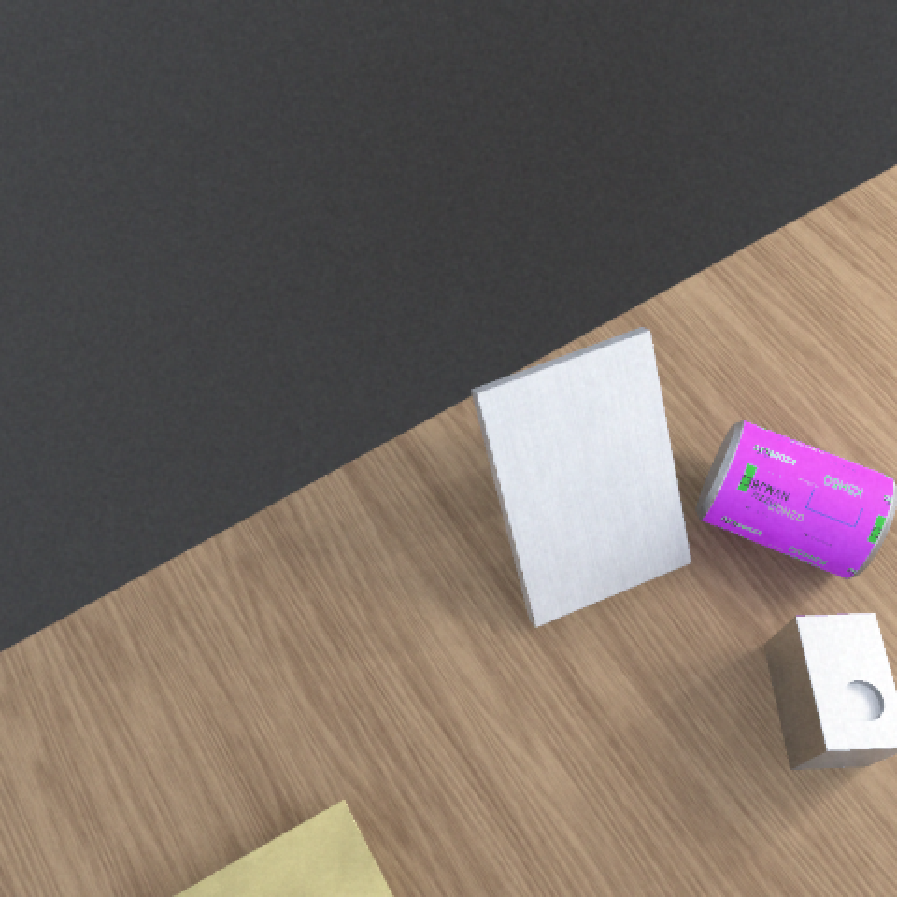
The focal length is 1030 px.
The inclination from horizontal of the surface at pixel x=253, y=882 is 0°.
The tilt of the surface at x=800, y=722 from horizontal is 90°.
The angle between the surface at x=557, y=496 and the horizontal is 48°.
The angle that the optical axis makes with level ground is 63°.
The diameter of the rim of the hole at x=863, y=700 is 0.025 m.
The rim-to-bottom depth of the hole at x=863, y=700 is 0.007 m.
